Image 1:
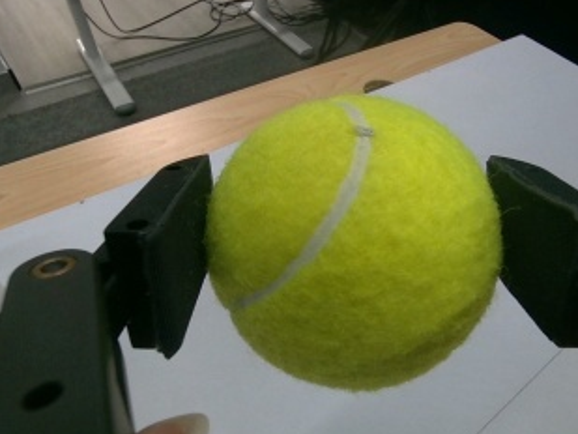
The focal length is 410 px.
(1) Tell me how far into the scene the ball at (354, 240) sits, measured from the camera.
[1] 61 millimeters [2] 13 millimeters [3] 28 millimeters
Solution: 1
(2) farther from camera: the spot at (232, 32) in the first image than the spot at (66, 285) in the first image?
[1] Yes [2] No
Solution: 1
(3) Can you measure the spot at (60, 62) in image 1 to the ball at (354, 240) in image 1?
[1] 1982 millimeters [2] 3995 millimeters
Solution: 1
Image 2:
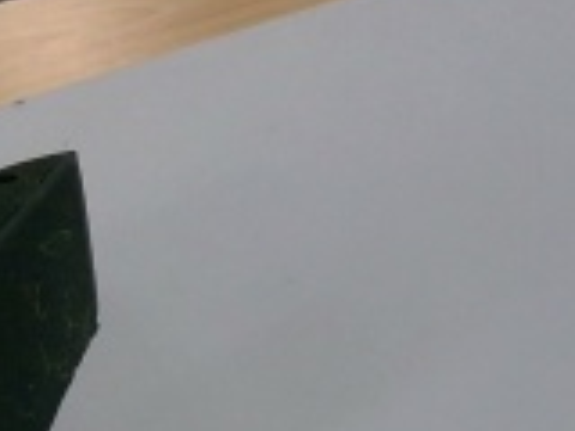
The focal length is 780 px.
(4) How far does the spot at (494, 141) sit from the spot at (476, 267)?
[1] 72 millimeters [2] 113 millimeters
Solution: 1
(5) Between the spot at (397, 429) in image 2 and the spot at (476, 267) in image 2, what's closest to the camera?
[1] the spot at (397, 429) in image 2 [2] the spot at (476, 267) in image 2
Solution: 1
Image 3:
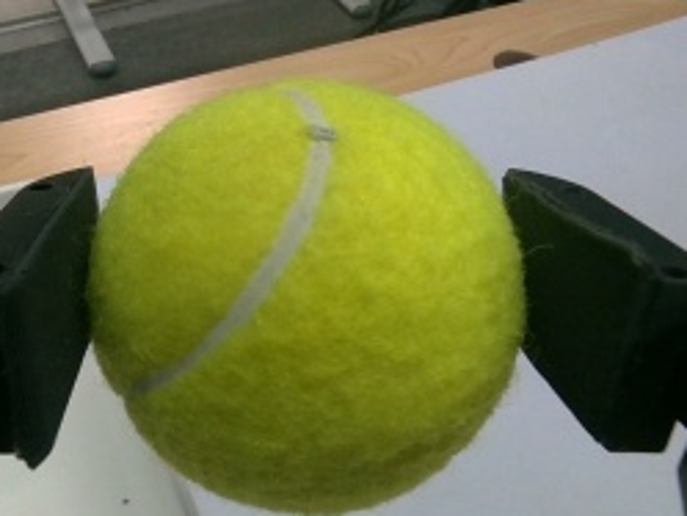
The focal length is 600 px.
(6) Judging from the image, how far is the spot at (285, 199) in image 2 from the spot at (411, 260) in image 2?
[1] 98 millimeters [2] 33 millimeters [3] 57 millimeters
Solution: 3
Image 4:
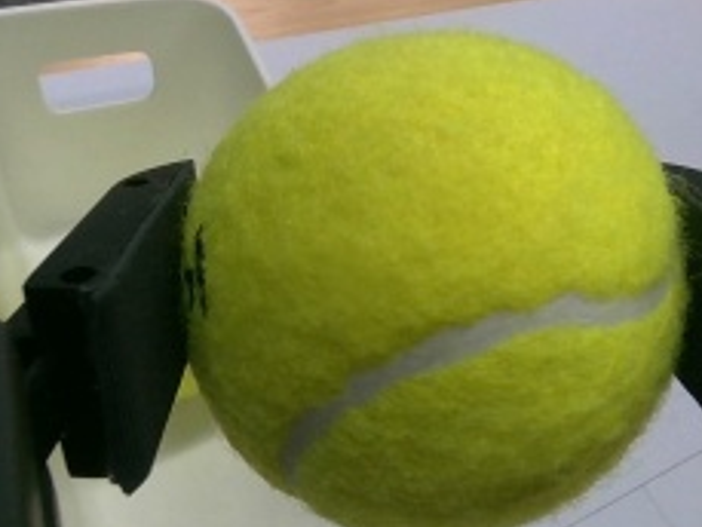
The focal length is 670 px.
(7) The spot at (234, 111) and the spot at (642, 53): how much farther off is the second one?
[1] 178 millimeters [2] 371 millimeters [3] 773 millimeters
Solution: 1
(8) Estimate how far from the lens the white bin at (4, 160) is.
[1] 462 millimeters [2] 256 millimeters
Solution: 2
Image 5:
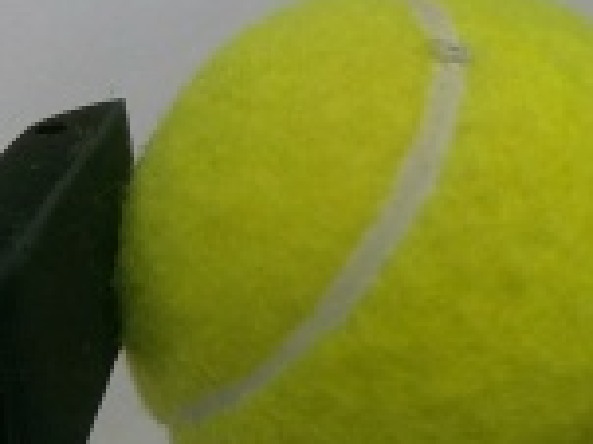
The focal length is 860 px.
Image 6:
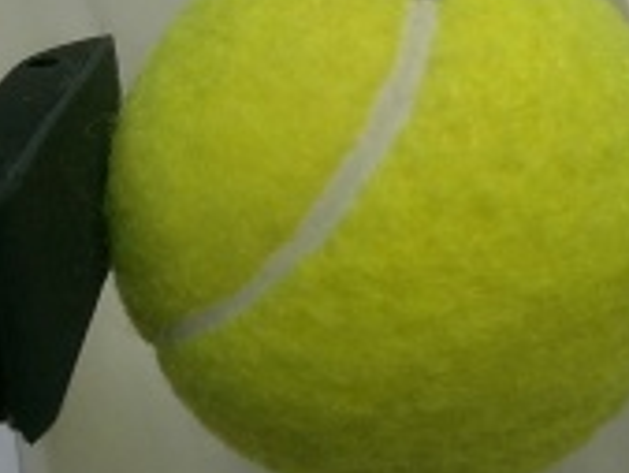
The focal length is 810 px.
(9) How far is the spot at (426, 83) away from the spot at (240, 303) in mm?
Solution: 23 millimeters
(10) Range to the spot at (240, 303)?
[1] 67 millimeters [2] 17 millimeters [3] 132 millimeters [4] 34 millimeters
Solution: 1
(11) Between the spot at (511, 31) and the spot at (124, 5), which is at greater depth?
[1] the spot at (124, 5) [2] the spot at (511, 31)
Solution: 1
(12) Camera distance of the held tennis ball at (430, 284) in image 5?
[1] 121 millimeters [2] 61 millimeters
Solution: 2
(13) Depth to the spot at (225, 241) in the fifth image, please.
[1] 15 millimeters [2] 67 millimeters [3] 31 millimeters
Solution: 2
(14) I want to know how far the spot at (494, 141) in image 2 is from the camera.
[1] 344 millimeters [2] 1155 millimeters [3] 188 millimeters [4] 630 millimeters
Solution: 1
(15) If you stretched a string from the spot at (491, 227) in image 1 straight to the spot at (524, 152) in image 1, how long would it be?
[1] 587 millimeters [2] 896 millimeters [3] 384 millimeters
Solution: 3
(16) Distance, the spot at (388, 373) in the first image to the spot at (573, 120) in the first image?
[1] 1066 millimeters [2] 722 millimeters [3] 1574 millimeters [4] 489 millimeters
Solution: 4
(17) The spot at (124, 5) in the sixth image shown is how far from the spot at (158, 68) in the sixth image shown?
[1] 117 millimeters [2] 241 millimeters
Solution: 1
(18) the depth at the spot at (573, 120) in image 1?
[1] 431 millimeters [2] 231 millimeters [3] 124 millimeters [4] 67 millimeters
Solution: 1
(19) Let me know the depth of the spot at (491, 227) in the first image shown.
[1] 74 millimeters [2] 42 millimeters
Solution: 1
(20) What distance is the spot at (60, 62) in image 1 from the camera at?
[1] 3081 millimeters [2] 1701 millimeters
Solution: 2
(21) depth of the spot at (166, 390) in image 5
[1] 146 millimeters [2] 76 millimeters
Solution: 2
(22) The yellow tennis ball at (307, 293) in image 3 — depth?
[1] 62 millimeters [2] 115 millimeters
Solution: 1
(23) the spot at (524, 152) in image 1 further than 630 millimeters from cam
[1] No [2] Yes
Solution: 1
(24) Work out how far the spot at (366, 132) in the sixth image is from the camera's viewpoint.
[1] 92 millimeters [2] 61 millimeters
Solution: 2
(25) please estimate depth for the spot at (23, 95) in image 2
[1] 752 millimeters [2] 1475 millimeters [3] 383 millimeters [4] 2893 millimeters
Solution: 3
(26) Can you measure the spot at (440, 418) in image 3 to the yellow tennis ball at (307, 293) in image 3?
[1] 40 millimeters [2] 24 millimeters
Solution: 2
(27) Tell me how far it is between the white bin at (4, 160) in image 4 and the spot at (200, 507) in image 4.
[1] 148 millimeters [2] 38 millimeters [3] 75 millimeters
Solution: 1
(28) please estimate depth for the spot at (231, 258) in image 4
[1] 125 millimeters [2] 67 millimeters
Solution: 2
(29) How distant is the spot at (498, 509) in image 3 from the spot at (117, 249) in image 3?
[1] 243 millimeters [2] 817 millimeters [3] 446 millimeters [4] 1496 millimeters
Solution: 1
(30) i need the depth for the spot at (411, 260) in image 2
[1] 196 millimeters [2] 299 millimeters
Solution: 2
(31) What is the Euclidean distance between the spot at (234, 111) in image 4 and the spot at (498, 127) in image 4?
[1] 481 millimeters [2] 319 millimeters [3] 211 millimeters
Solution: 3
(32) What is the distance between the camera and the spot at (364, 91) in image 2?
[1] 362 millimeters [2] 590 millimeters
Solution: 1
